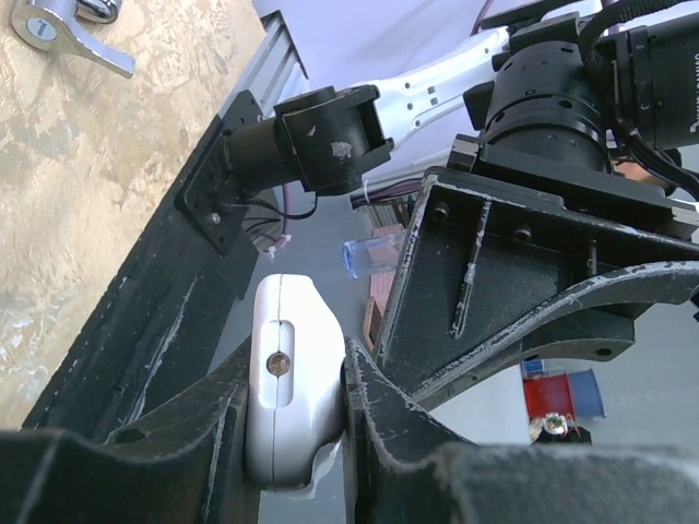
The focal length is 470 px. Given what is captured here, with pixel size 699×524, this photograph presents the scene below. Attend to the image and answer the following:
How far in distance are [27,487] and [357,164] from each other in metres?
0.385

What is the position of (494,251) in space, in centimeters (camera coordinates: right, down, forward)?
(5.1, -0.4, 16.9)

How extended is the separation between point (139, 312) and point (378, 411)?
27.4cm

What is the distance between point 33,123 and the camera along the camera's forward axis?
262mm

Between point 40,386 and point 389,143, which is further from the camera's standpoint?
point 389,143

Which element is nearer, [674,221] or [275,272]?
[674,221]

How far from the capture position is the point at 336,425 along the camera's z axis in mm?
100

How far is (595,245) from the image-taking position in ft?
0.537

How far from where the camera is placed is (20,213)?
9.66 inches

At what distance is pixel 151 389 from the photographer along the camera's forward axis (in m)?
0.309

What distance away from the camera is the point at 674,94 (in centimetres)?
19.8

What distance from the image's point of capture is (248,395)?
0.324ft

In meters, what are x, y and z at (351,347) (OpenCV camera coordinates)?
(0.000, 0.022, 0.122)

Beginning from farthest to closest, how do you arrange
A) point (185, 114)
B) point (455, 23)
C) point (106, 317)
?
point (455, 23) > point (185, 114) > point (106, 317)

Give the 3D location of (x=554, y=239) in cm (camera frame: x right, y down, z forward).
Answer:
(7.2, -0.8, 16.8)

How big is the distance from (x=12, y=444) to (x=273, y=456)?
0.227 ft

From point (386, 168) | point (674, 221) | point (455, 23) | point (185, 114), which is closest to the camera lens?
point (674, 221)

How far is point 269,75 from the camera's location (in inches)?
22.87

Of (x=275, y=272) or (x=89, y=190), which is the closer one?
(x=89, y=190)

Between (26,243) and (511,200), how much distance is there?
24.5 cm

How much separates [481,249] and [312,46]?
58.9 centimetres

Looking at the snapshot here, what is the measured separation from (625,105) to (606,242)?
82 millimetres

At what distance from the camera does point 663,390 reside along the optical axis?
2369 mm
